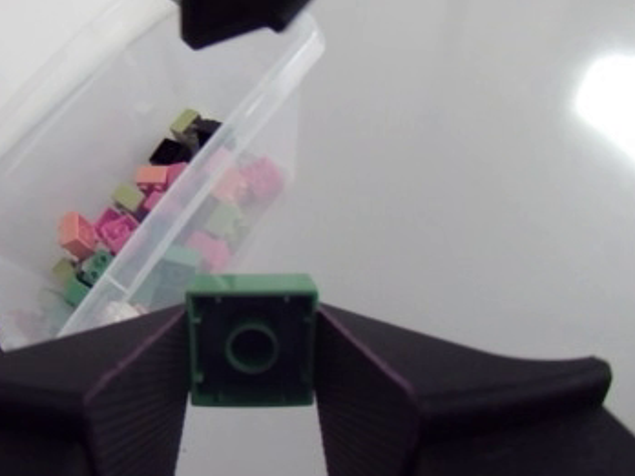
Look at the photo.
From the camera, how far is the point at (362,137)?
[A] 29 in [B] 5 in [C] 17 in [D] 10 in
[C]
Which one is farther, camera-wise: the point at (272,217) or the point at (187,234)?
[A] the point at (272,217) [B] the point at (187,234)
[A]
Looking at this photo, what's the depth of the green square duplo brick @ (252,329)?
[A] 6 in [B] 14 in [C] 9 in [D] 4 in
[D]
